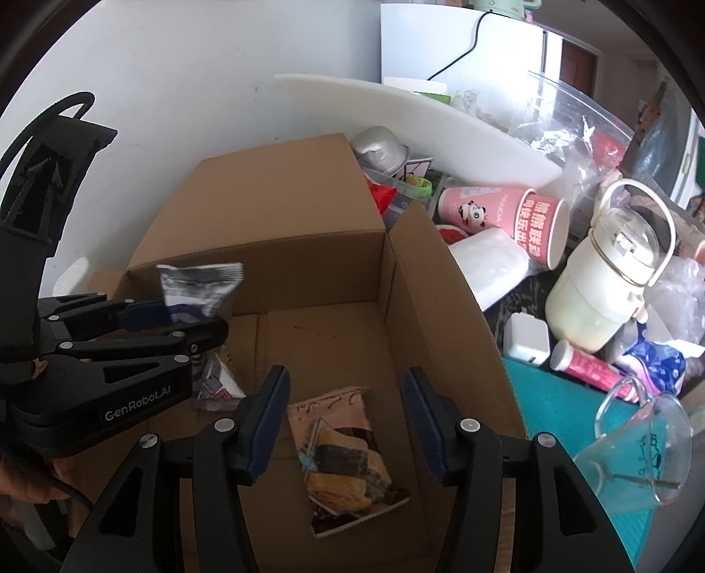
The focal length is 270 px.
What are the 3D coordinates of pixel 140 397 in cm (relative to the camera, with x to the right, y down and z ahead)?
(-7.3, 3.4, 7.1)

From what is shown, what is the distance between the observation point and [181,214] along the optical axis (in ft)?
0.75

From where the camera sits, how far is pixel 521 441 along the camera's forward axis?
0.216ft

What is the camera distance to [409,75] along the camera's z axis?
0.55m

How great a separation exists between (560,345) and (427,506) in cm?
20.4

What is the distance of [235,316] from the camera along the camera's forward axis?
0.25m

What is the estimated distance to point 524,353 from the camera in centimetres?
21.5

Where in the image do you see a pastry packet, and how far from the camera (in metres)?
(348, 459), 0.156 metres

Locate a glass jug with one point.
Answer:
(639, 445)

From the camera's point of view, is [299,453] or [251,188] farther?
[251,188]

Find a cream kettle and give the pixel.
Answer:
(604, 287)

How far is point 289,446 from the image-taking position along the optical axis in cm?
18.0

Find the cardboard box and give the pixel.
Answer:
[419, 282]

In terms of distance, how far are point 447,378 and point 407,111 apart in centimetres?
27.9

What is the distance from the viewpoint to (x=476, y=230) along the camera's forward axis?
311 millimetres

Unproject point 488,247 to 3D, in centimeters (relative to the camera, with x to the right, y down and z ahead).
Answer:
(14.8, -5.7, 25.3)

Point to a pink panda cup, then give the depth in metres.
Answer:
(502,221), 0.265 metres

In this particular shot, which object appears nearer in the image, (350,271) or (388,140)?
(350,271)

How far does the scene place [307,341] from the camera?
237 millimetres

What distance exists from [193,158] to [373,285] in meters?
0.36

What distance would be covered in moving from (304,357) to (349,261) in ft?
0.29

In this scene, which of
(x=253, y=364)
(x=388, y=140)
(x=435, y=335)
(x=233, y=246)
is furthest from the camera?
(x=388, y=140)

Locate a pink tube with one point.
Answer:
[591,366]
